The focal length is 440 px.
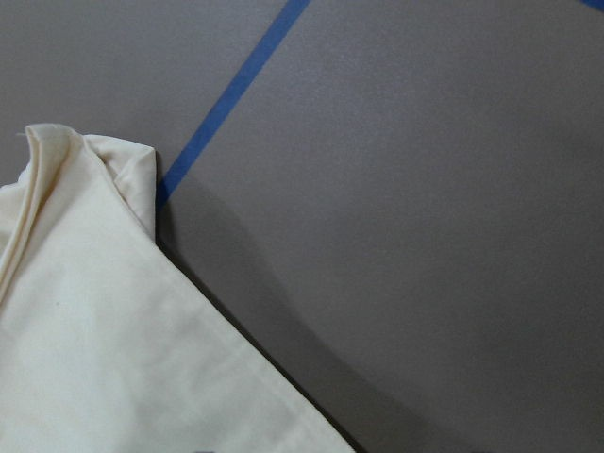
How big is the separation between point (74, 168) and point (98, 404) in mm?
123

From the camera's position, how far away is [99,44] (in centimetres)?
25.8

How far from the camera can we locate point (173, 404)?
203mm

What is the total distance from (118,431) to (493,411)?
171mm

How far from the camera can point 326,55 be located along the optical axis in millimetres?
206

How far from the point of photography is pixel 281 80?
0.21 metres

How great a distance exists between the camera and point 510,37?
178 mm

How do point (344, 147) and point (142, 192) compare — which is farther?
point (142, 192)

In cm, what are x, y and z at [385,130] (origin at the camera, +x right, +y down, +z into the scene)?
(3.6, -4.2, 19.3)

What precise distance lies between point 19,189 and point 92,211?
2.29 inches

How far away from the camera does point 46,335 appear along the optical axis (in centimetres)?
22.9

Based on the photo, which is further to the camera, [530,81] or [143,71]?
[143,71]

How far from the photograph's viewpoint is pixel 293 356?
20.0 cm

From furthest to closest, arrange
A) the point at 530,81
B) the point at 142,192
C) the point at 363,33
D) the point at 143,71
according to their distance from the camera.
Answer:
the point at 143,71, the point at 142,192, the point at 363,33, the point at 530,81

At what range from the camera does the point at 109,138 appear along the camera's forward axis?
24.1 centimetres

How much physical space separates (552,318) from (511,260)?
2.6cm

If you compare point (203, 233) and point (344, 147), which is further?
point (203, 233)

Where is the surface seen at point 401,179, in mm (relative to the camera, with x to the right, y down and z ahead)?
(43, -20, 189)

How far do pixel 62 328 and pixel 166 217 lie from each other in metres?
0.08

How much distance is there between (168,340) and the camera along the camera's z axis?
0.669ft

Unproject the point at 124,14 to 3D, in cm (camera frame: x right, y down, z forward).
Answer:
(-10.4, -12.2, 25.3)

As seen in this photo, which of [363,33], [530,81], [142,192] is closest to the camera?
[530,81]

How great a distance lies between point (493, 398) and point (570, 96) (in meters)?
0.12
